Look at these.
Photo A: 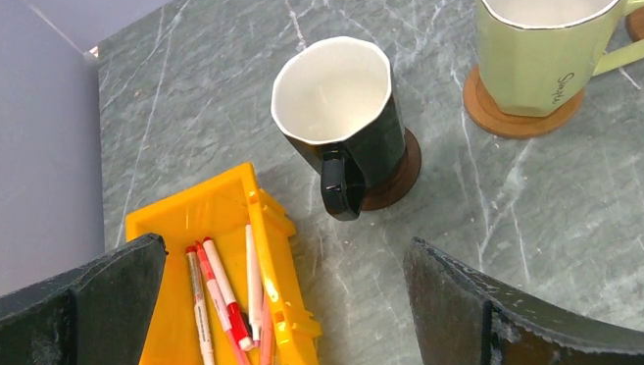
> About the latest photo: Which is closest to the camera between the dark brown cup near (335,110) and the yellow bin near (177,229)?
The dark brown cup
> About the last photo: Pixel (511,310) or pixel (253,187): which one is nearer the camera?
Pixel (511,310)
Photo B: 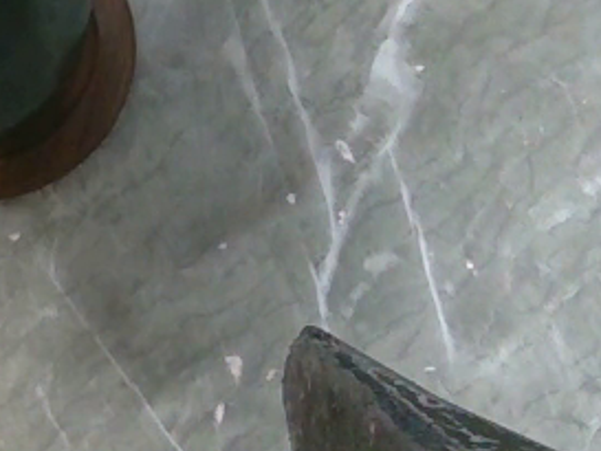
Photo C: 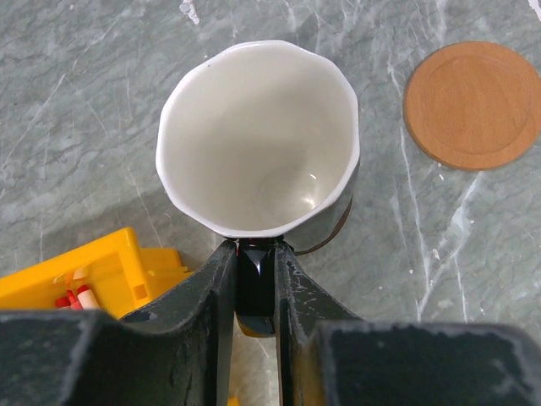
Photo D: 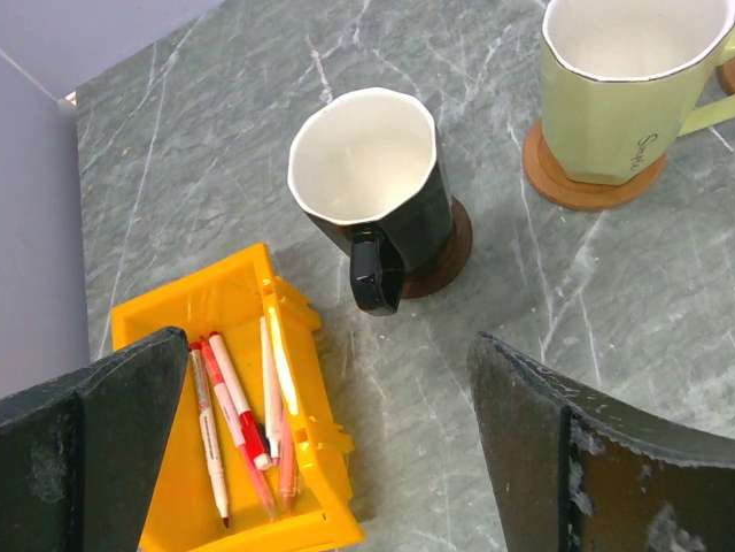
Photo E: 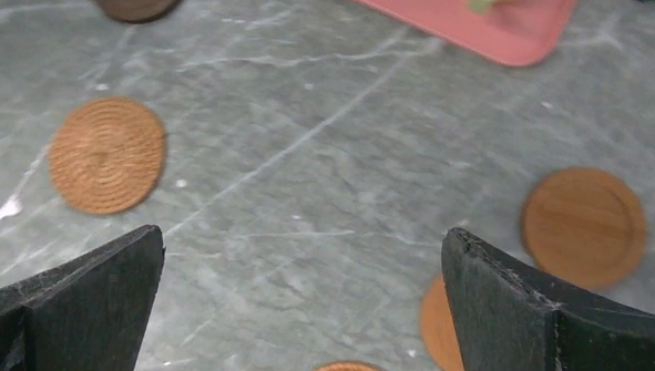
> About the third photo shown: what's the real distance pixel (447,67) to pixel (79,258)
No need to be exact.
10 inches
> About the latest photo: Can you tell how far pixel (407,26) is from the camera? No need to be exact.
16 inches
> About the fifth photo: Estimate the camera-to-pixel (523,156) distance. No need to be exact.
15 inches
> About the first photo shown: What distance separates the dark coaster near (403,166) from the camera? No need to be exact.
14 inches
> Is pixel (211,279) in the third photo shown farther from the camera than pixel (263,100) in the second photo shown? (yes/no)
No
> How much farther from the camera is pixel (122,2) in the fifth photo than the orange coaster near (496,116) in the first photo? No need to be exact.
2 inches
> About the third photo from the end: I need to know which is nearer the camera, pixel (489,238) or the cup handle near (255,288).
The cup handle near (255,288)
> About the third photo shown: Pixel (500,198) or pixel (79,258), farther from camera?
Pixel (500,198)
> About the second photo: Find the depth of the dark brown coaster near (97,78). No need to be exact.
11 inches
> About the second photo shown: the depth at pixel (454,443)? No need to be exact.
4 inches
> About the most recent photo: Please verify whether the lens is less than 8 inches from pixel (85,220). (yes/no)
No
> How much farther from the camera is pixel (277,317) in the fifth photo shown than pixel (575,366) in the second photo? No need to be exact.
4 inches
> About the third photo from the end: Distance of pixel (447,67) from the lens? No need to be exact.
10 inches
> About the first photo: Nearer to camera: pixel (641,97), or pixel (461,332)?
Pixel (461,332)
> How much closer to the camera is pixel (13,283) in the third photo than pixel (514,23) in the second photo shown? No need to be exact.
4 inches
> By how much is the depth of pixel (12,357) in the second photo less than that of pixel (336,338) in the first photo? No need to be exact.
3 inches
